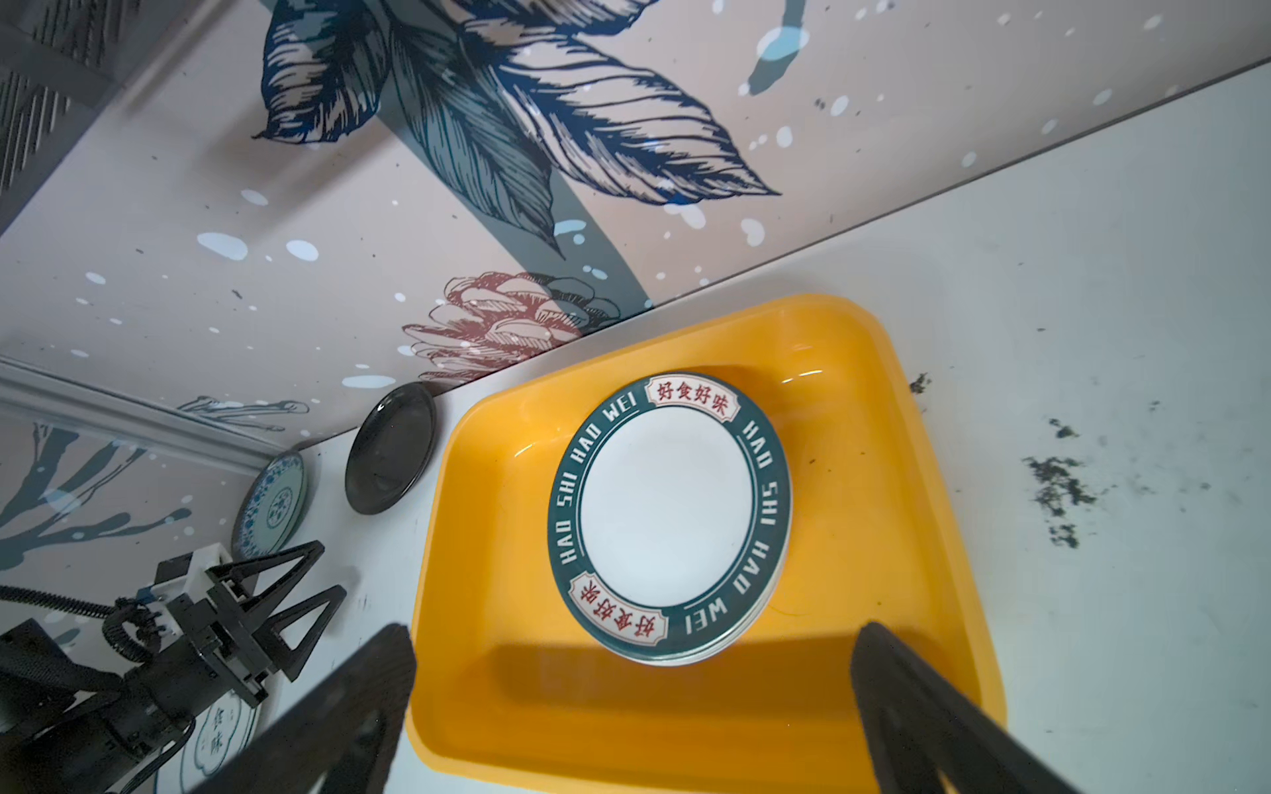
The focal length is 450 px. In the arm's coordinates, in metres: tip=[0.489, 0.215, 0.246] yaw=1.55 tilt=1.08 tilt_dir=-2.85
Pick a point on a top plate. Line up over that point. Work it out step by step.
Top plate: at (668, 511)
Going straight down, the gripper lands at: (819, 656)
Offset right in the image: about -0.079 m
Offset up in the image: about 0.086 m
Image right, in the arm's axes = (cos(yaw), sin(yaw)) = (cos(1.55), sin(1.55)) = (0.021, 1.000)
Image up, in the arm's axes = (-sin(yaw), cos(yaw)) = (-1.000, 0.021)
Move = offset right * image right + offset up * image up = -0.079 * (0.021, 1.000) + 0.086 * (-1.000, 0.021) = (-0.088, -0.077) m
Target = tip + move = (0.489, 0.215) + (-0.088, -0.077) = (0.401, 0.138) m
Length of the move = sqrt((-0.088)^2 + (-0.077)^2) = 0.117 m
Lined up already (within 0.02 m)? 0.117 >= 0.02, so no
